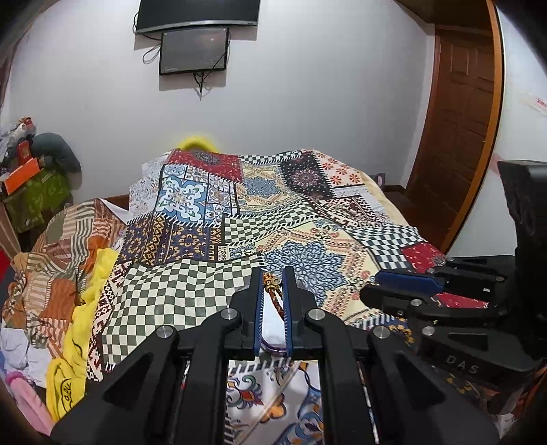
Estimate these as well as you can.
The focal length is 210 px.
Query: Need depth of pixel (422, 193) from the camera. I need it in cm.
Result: 172.7 centimetres
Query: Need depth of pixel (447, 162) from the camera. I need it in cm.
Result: 137.6 centimetres
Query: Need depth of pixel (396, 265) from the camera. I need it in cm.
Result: 31.2 centimetres
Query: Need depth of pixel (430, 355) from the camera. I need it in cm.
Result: 6.5 centimetres
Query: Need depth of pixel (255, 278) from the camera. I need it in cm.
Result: 10.8 centimetres
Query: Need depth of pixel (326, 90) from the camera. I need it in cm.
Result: 125.8 centimetres
